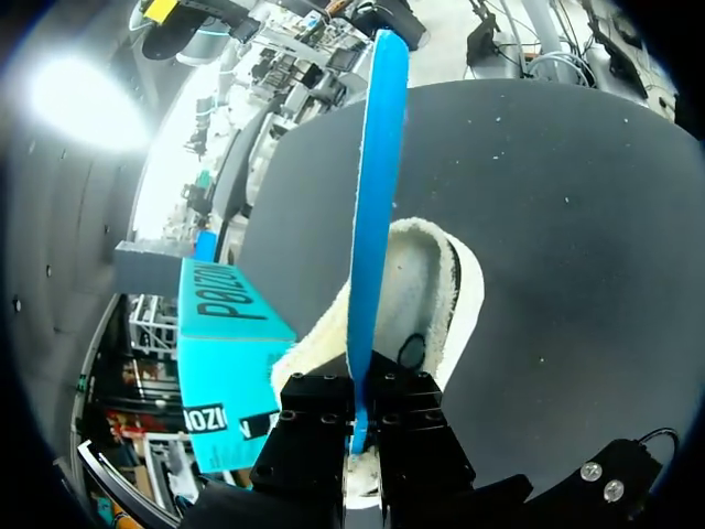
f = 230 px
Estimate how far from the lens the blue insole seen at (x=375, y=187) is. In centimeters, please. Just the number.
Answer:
6.4
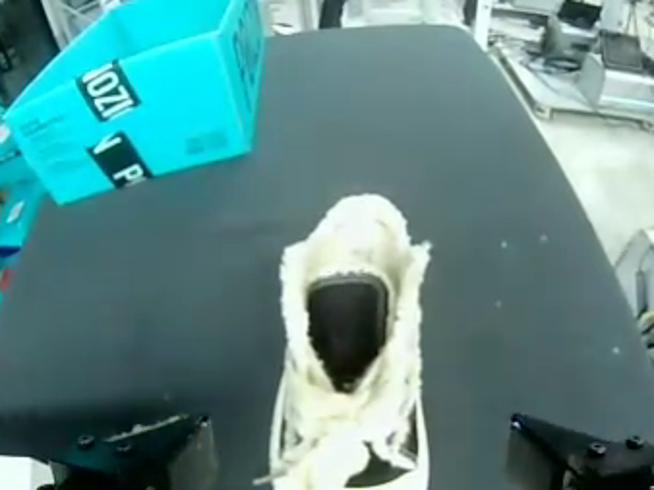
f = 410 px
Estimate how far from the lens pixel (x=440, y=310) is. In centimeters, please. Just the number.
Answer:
31.1
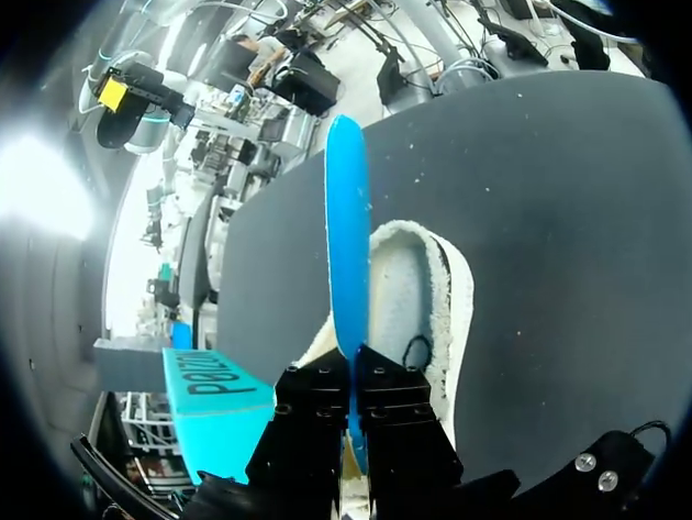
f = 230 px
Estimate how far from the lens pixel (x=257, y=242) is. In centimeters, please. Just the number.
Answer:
41.4
